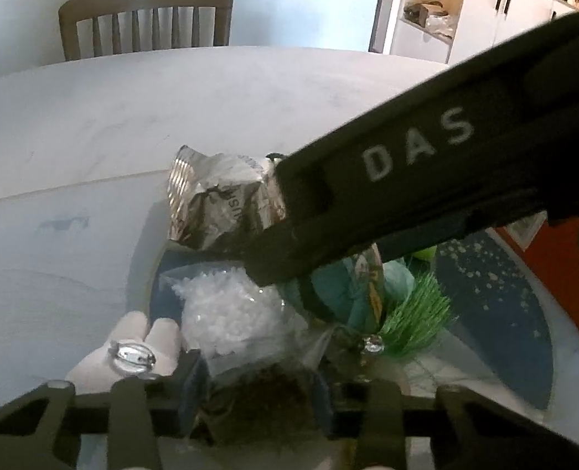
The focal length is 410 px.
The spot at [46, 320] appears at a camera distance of 17.6 cm.
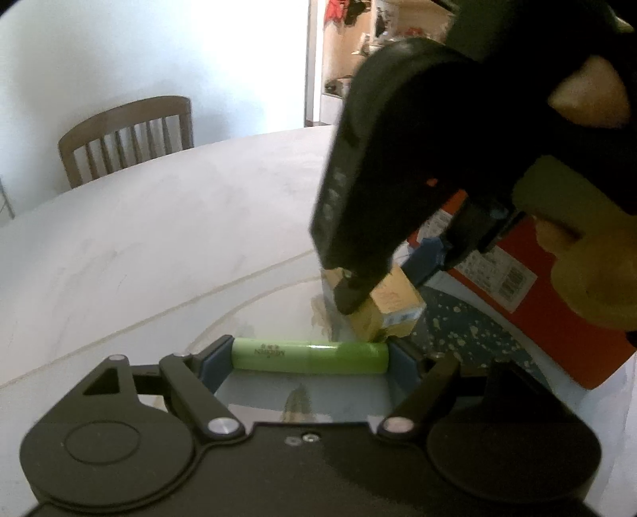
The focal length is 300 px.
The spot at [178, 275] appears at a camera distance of 23.3 cm.
